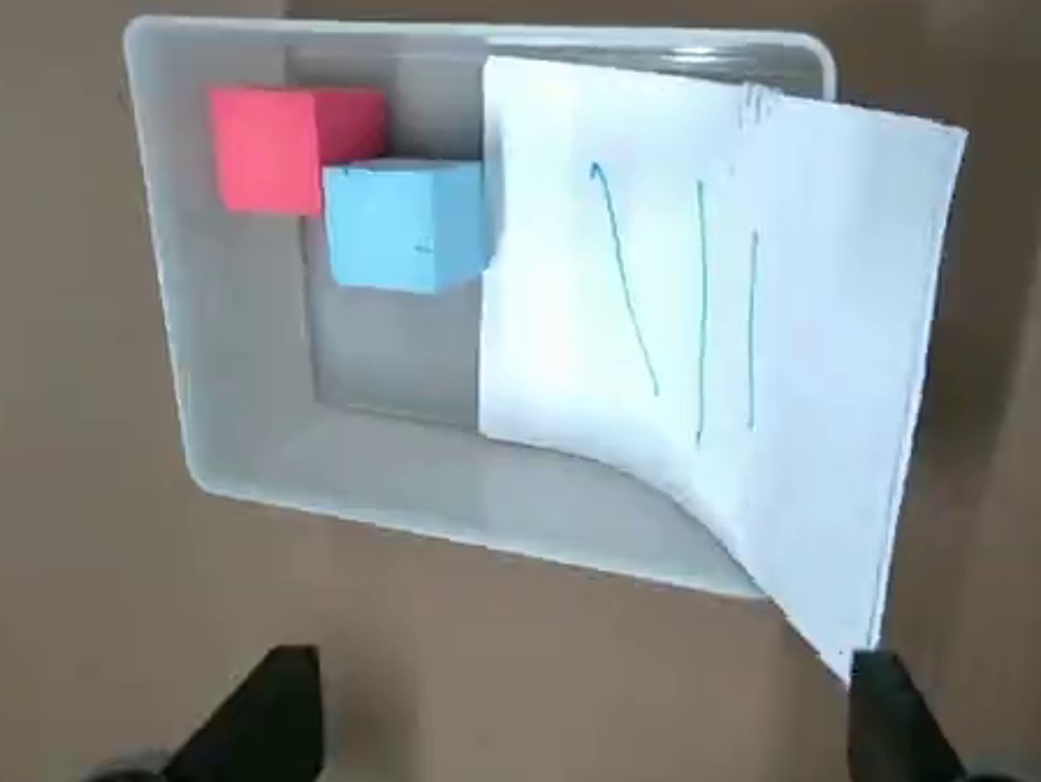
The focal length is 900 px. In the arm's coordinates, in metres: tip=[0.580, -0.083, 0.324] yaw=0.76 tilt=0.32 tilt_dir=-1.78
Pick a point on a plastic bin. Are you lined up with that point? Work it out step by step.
Plastic bin: pixel (244, 360)
Going straight down, the gripper lands at: (783, 320)
Gap right in the picture ≈ -0.301 m
Gap up in the picture ≈ -0.050 m
Picture right, in the arm's axes = (cos(yaw), sin(yaw)) = (cos(0.76), sin(0.76)) = (0.725, 0.689)
Picture up, in the arm's axes = (-sin(yaw), cos(yaw)) = (-0.689, 0.725)
Move = gap right × picture right + gap up × picture up = -0.301 × (0.725, 0.689) + (-0.050) × (-0.689, 0.725) = (-0.184, -0.244) m
New position = tip + move = (0.580, -0.083) + (-0.184, -0.244) = (0.396, -0.327) m
Distance to move = √((-0.184)² + (-0.244)²) = 0.306 m
Lined up (within 0.02 m)? 0.306 ≥ 0.02, so no
